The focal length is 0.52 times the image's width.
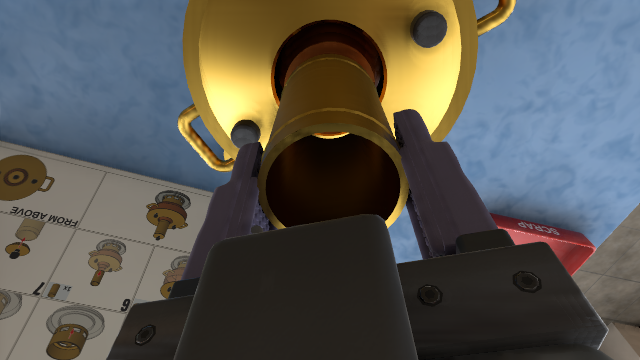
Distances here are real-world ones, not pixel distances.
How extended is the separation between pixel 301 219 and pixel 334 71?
7.4 cm

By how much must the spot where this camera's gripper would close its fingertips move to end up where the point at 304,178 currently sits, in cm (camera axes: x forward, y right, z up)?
(2.2, -1.3, -1.2)

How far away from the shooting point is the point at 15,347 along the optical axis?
380 mm

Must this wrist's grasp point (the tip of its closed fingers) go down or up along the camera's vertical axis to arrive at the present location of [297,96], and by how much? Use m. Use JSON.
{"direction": "up", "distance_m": 0.024}

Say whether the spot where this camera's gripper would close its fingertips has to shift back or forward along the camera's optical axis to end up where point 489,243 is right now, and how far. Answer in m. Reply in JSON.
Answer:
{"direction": "back", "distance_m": 0.077}

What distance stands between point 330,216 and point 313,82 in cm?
6.3

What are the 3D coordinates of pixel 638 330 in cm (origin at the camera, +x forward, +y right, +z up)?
(191.7, 180.2, -85.1)

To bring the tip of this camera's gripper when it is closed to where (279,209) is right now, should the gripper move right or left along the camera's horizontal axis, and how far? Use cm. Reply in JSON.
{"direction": "left", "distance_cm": 2.2}

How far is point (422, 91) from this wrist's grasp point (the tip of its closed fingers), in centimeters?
13.8

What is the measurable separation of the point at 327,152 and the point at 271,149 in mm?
94

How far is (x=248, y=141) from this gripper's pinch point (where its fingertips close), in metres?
0.120

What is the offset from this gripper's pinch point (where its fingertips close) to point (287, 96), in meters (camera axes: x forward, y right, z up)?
(0.005, -0.021, 0.027)

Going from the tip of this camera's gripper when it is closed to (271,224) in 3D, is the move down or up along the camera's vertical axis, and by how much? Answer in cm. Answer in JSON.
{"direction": "down", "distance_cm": 3.1}

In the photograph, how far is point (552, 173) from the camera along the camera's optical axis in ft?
1.604

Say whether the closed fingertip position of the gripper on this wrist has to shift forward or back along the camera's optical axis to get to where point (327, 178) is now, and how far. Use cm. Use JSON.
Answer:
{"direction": "forward", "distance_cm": 2.9}

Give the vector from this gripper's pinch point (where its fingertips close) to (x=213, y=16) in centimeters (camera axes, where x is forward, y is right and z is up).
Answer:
(8.3, -8.1, 10.3)

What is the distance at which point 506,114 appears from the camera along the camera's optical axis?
44.3cm

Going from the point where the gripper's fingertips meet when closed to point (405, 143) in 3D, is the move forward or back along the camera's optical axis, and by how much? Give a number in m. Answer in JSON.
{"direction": "back", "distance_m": 0.033}

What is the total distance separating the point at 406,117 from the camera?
0.451 feet

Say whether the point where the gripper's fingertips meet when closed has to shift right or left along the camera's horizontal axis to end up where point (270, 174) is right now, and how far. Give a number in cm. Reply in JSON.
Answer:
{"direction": "left", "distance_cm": 2.6}
